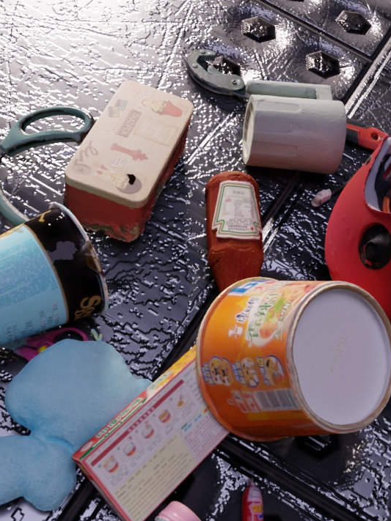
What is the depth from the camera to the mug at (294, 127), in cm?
77.4
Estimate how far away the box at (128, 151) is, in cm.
70.9
